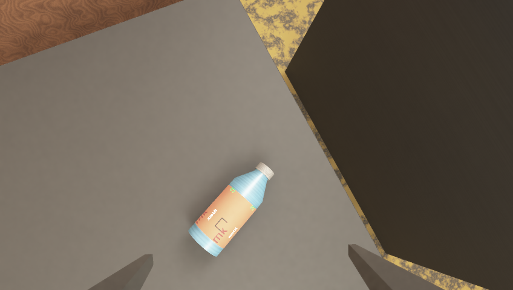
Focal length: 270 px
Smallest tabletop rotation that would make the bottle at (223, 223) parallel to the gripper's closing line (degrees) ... 46
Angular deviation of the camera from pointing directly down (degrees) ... 13
